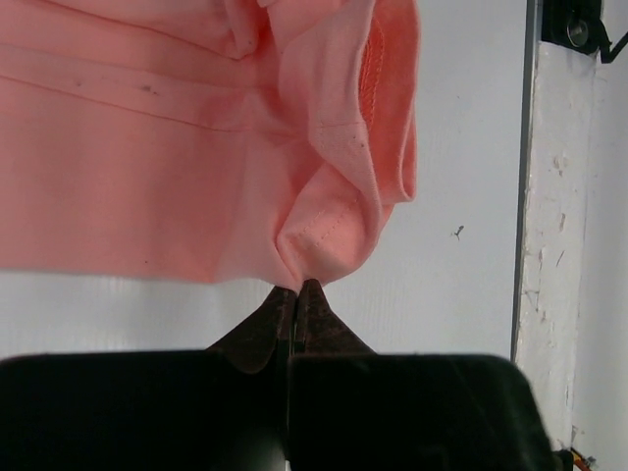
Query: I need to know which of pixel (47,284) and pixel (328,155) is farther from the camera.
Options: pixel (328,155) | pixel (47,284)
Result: pixel (47,284)
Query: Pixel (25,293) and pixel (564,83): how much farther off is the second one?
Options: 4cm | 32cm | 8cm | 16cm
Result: 16cm
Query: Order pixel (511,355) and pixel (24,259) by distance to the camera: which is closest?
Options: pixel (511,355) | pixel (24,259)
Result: pixel (24,259)
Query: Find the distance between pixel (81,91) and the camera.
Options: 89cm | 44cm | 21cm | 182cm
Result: 21cm
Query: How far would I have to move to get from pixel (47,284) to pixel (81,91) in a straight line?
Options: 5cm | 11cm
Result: 11cm
